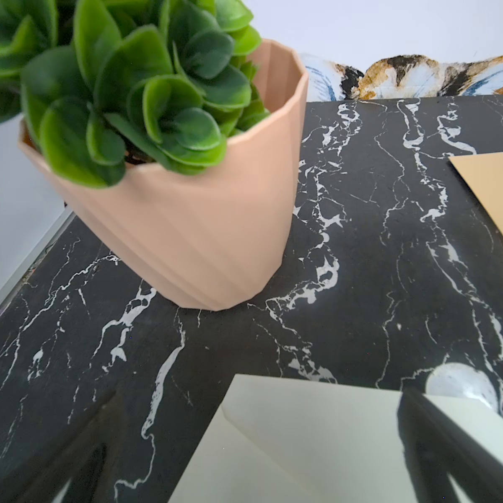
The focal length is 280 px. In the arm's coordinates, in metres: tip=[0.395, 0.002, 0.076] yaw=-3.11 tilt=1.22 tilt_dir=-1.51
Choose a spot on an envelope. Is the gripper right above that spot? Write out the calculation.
Envelope: pixel (300, 441)
Spot straight below the gripper: (274, 444)
Gap right in the image ≈ 0.013 m
Gap up in the image ≈ 0.001 m
Image right, in the arm's axes = (cos(yaw), sin(yaw)) = (cos(-3.11), sin(-3.11)) = (-1.000, -0.032)
Image up, in the arm's axes = (-sin(yaw), cos(yaw)) = (0.032, -1.000)
Move = gap right × image right + gap up × image up = 0.013 × (-1.000, -0.032) + 0.001 × (0.032, -1.000) = (-0.013, -0.001) m
Target = tip + move = (0.395, 0.002) + (-0.013, -0.001) = (0.382, 0.001) m
Length of the move = √((-0.013)² + (-0.001)²) = 0.013 m
Lined up (within 0.02 m)? 0.013 < 0.02, so yes
